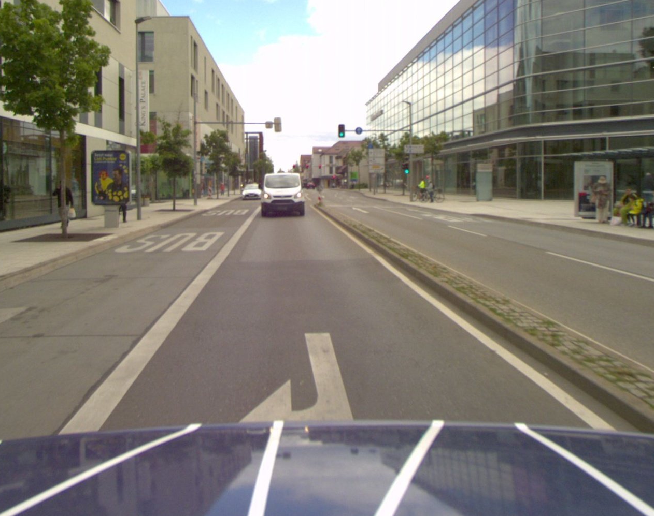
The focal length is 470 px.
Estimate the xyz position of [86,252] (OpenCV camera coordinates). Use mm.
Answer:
(-5471, -110, 10230)

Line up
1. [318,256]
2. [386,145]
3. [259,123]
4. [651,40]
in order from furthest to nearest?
[651,40] → [386,145] → [259,123] → [318,256]

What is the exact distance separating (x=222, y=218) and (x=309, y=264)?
528 inches

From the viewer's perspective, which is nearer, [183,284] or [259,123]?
[183,284]

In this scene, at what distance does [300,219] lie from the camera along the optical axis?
1730cm

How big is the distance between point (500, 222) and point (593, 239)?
12.9 ft

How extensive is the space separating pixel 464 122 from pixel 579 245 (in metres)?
34.2

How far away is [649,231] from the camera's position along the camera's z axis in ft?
43.1

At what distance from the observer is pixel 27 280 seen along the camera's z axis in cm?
744

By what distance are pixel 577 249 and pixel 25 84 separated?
13.0 m

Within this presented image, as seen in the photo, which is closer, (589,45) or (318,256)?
(318,256)

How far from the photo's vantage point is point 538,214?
59.3ft

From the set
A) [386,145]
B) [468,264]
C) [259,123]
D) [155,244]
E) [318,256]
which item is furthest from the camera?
[386,145]

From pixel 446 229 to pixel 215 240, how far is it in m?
6.74

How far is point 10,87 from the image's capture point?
10011 mm

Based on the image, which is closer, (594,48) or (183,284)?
(183,284)

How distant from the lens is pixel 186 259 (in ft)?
33.7

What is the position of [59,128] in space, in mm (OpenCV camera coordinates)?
(-6796, -3232, 10915)

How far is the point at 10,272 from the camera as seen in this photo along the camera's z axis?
792 cm

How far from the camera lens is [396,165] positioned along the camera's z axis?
7046 centimetres

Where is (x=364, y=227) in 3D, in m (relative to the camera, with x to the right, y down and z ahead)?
(0.93, -0.85, 12.95)

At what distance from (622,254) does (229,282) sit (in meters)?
7.74

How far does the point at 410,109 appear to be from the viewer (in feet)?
120
